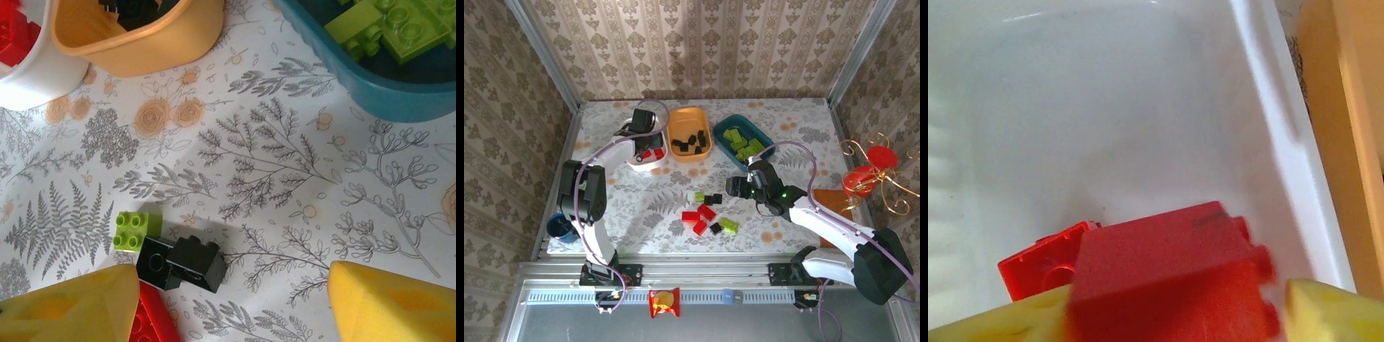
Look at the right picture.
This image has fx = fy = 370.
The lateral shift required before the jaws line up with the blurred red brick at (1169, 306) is 0.004 m to the left.
